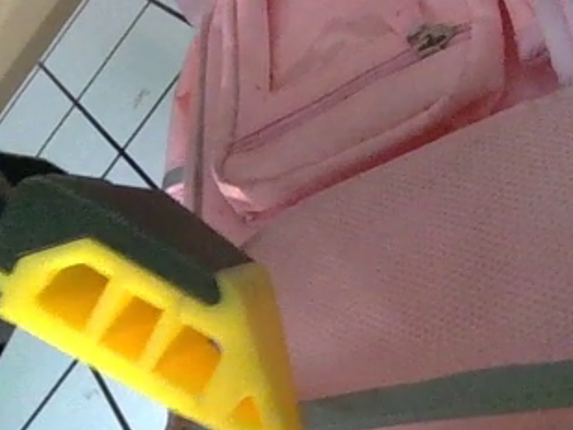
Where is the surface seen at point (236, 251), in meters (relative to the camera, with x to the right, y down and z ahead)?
(-0.010, 0.007, 0.143)

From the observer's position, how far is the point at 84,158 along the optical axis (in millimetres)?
522

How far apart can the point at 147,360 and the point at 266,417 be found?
0.077 ft

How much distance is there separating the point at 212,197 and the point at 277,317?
0.371 feet

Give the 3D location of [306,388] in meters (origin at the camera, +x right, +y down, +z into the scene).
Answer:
(0.005, 0.041, 0.175)

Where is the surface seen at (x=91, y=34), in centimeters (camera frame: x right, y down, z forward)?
(-16.3, -15.2, 60.0)

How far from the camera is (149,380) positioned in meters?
0.12

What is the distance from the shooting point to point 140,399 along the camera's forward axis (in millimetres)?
382

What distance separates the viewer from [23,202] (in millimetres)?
118

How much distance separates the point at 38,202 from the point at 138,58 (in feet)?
1.43

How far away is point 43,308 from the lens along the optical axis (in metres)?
0.12

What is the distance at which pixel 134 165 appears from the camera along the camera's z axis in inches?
18.86

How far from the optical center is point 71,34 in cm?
62.4

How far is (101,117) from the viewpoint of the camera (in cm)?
53.1

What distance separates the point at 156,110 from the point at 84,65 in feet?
0.43

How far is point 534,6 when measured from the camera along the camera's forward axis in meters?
0.23
